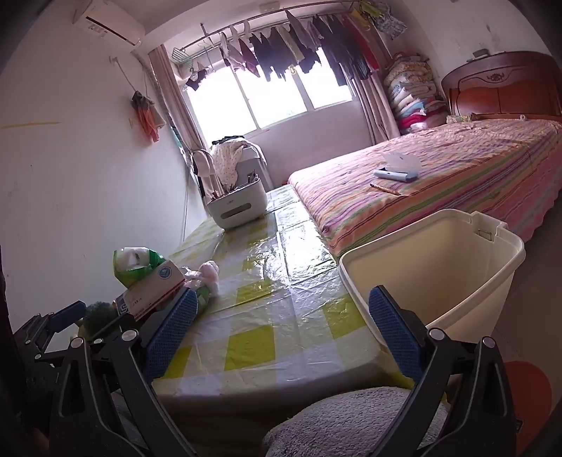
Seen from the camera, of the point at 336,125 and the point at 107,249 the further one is the point at 336,125.
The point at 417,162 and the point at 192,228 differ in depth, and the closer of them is the point at 417,162.
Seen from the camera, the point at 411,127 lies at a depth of 7 feet.
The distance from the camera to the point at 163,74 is 5 feet.
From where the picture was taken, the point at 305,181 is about 4 feet away.
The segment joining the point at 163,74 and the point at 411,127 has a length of 9 feet.
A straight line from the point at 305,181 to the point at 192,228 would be 3 feet long.
